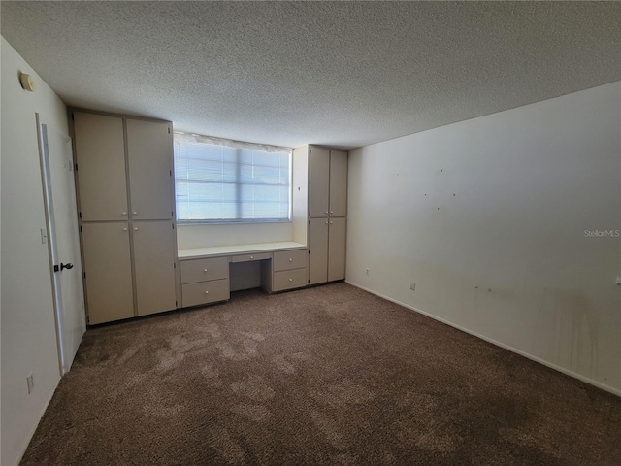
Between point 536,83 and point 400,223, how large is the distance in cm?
203

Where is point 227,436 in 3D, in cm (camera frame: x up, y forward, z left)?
(-123, 158, 50)

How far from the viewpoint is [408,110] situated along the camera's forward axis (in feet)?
8.59

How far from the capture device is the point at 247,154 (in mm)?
4145

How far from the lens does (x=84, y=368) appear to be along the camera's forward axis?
220 cm

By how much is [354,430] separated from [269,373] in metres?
0.83

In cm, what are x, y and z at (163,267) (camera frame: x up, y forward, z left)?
(-42, 318, 180)

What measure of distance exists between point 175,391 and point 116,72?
2407 millimetres

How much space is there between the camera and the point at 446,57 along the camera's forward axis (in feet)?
5.56

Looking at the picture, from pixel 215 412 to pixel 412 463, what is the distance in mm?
1245

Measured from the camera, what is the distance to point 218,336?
109 inches

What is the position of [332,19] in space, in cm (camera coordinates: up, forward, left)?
(111, 136, -11)

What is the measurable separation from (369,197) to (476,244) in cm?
176

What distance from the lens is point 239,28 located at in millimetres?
1439

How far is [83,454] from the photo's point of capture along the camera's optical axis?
1.44m

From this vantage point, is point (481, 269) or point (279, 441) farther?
point (481, 269)

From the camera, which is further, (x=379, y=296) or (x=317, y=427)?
(x=379, y=296)

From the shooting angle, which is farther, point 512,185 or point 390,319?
point 390,319

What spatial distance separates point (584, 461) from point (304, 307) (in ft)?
8.79

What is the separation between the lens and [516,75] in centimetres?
188

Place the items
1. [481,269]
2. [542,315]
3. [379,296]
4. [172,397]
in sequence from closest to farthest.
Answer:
[172,397]
[542,315]
[481,269]
[379,296]

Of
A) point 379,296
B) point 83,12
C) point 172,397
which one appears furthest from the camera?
point 379,296

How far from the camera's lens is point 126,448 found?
1.49 meters
